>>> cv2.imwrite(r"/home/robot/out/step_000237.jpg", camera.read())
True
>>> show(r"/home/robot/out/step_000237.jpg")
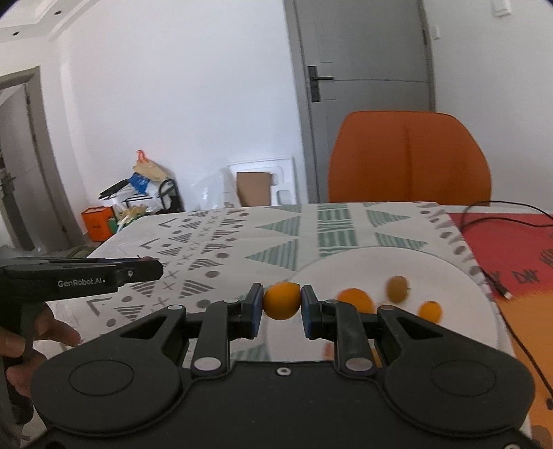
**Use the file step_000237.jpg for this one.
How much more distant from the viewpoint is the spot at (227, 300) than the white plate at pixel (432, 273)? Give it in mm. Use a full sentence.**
Relative to the white plate at pixel (432, 273), the spot at (227, 300) is further back by 48 mm.

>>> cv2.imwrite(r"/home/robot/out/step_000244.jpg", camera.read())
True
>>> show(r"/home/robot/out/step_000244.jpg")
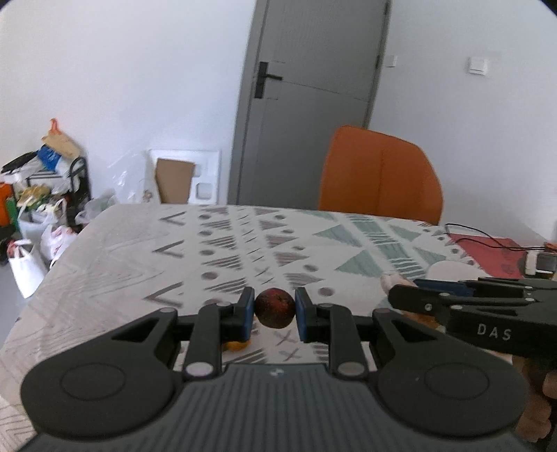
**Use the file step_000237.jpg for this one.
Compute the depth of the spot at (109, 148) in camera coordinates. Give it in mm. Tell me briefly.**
The depth of the spot at (109, 148) is 1782 mm.

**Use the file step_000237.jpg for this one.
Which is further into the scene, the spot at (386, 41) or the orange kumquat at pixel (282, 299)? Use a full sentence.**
Of the spot at (386, 41) and the orange kumquat at pixel (282, 299), the more remote from the camera is the spot at (386, 41).

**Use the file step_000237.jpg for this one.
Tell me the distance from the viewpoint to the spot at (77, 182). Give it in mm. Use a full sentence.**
The picture puts the spot at (77, 182) at a depth of 1972 mm.

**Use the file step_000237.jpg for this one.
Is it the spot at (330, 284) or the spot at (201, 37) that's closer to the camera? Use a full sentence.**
Of the spot at (201, 37) and the spot at (330, 284), the one nearer the lens is the spot at (330, 284).

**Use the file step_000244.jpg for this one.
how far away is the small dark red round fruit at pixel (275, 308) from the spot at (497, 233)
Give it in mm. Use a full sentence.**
Between the spot at (497, 233) and the small dark red round fruit at pixel (275, 308), the distance is 1018 mm.

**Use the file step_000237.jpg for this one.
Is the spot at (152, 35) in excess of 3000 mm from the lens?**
No

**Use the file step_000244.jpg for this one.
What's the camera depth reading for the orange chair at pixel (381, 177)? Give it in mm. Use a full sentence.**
Along the camera's viewing axis, the orange chair at pixel (381, 177) is 762 mm out.

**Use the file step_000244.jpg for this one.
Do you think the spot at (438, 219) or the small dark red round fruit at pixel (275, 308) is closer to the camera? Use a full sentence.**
Between the small dark red round fruit at pixel (275, 308) and the spot at (438, 219), the nearer to the camera turns out to be the small dark red round fruit at pixel (275, 308).

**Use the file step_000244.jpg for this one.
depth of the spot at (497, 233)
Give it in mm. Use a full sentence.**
The spot at (497, 233) appears at a camera distance of 709 mm.

